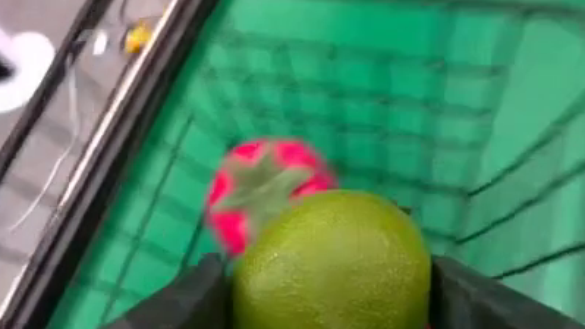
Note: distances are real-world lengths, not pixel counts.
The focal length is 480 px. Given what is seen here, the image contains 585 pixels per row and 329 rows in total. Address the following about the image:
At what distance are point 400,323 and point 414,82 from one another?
23.9cm

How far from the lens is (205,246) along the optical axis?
0.292 meters

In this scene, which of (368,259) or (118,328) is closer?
(118,328)

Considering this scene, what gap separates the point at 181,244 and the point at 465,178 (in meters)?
0.176

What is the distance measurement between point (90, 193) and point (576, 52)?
0.318 meters

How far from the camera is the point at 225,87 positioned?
33.8 centimetres

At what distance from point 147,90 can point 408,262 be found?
0.935ft

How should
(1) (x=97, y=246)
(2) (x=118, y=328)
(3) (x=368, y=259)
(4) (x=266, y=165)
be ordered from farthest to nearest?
(1) (x=97, y=246)
(4) (x=266, y=165)
(3) (x=368, y=259)
(2) (x=118, y=328)

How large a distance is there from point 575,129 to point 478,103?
0.055 meters

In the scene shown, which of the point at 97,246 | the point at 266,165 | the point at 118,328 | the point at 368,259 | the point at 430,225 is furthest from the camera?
the point at 97,246

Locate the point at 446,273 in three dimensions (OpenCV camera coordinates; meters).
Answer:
(0.030, 0.022, 0.093)

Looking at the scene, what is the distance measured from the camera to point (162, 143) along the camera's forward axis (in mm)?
329

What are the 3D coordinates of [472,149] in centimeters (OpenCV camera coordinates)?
(10.5, -0.9, 28.0)

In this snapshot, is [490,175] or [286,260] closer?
[286,260]

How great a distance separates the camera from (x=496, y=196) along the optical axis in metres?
0.265

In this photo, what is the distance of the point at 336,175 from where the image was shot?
0.291m

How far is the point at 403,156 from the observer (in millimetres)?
286

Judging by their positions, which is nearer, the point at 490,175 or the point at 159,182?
the point at 490,175

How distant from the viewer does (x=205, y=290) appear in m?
0.085

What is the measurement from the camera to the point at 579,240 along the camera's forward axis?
246mm

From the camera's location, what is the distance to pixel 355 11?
0.343 metres

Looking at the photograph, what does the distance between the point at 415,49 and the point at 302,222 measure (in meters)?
0.251

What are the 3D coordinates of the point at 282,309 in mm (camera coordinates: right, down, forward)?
(-2, 27, 89)
